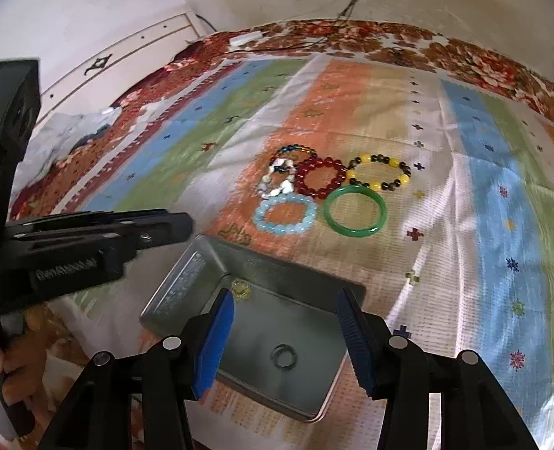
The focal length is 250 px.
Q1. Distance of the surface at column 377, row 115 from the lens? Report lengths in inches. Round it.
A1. 15

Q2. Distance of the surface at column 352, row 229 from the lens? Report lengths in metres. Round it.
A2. 0.26

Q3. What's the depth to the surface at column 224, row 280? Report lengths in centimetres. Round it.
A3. 23

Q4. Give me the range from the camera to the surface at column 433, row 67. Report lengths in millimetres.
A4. 554

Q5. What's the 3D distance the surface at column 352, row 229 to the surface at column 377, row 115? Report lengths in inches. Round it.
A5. 10

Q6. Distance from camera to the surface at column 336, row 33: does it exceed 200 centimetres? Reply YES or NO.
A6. NO

